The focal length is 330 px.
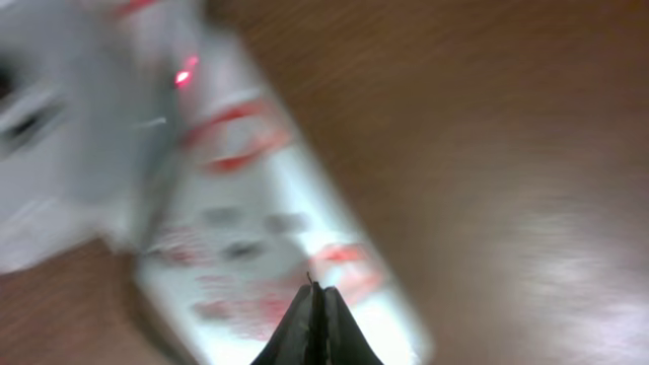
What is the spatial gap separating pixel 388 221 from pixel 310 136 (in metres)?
0.04

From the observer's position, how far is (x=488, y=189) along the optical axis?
0.389 feet

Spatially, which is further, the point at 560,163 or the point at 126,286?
the point at 126,286

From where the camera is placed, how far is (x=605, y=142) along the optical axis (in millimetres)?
113

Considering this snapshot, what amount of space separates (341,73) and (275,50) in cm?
2.5

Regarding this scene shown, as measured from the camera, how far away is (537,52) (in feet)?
0.36

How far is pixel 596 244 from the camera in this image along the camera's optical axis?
11.8 cm

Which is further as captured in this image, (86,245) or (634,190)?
(86,245)

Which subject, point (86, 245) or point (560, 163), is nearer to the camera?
point (560, 163)

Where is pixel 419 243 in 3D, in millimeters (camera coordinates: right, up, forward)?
(37, -23, 124)

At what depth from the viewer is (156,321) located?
0.14 m

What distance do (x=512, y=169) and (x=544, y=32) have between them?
0.05 meters

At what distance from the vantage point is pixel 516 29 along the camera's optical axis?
0.358 feet

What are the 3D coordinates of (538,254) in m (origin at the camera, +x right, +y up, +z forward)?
(0.081, -0.027, 0.121)

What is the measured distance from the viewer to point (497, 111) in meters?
0.11

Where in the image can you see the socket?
[254,223]

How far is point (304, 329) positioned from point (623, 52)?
13.2cm

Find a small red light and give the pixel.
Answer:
[183, 75]

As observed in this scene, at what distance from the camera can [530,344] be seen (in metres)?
0.13
